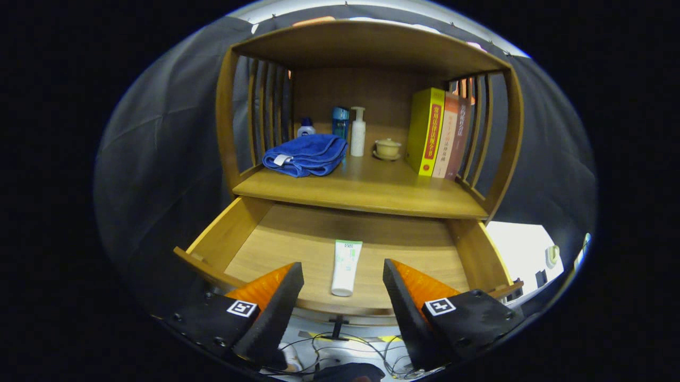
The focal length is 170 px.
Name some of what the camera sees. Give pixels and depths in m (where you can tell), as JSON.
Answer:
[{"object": "small white bottle", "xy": [306, 128], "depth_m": 0.572}, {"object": "little lidded cup", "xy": [388, 148], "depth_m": 0.545}, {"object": "drawer", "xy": [297, 239]}, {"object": "blue bottle", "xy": [340, 122], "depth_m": 0.528}, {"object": "white pump bottle", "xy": [358, 132], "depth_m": 0.562}, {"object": "flat table", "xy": [366, 193], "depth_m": 0.350}]

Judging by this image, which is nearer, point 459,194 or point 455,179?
point 459,194

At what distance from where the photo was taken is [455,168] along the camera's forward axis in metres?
0.450

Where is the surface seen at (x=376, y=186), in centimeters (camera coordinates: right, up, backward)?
(6.9, 3.0, -38.4)

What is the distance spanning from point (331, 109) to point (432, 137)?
0.376 metres

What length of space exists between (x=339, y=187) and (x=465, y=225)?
322mm

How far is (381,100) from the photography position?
0.523m

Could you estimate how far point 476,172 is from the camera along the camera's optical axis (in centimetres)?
34.8

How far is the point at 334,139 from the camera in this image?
1.560 ft

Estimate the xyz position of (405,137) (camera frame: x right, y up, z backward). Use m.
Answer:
(0.224, 0.261, -0.590)

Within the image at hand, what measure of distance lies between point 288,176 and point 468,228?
46.2 cm

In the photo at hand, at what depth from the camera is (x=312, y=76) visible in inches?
19.13

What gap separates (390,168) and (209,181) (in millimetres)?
861

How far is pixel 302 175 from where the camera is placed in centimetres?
40.7

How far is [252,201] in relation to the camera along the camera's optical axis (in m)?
0.398

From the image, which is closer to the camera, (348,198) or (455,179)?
(348,198)

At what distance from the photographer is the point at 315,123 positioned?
601mm

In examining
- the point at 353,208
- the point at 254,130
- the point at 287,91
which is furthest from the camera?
the point at 287,91
